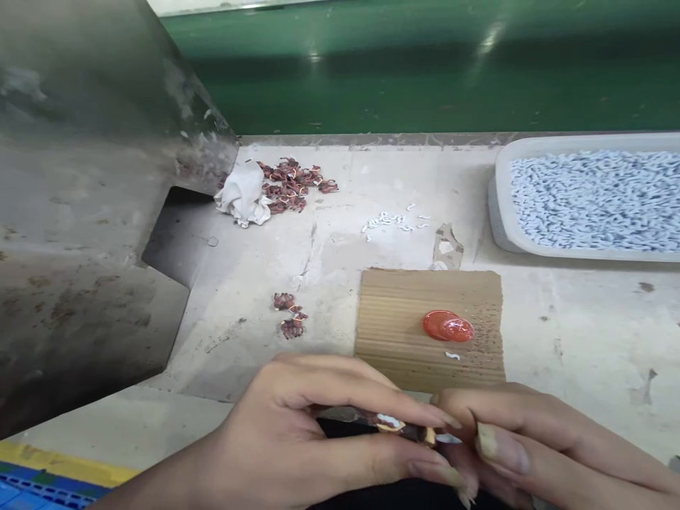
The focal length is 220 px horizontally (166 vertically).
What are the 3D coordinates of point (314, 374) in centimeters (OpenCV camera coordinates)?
(-1.4, 8.3, 11.4)

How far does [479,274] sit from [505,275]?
0.97 inches

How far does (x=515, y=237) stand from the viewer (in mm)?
212

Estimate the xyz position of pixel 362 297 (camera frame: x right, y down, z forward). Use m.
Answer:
(0.023, 0.060, 0.244)

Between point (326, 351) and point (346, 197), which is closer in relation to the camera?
point (326, 351)

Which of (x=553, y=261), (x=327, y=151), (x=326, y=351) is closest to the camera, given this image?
(x=326, y=351)

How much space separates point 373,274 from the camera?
250mm

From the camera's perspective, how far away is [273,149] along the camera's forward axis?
30.8 centimetres

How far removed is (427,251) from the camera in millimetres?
263

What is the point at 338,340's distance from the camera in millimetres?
234

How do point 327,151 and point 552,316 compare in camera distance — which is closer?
point 552,316

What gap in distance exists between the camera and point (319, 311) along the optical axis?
243 mm

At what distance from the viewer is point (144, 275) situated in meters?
0.184

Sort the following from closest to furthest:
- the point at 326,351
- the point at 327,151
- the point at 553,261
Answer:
1. the point at 326,351
2. the point at 553,261
3. the point at 327,151

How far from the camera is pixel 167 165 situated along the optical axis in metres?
0.193

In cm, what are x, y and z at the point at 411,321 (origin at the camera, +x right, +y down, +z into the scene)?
(7.1, 9.0, 23.7)

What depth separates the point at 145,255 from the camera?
0.895 ft

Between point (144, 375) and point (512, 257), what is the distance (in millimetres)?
411

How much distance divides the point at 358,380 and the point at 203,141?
0.320 metres

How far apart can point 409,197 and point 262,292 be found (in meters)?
0.231

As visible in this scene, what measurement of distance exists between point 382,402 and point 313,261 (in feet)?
0.599

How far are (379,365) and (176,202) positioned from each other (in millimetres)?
366
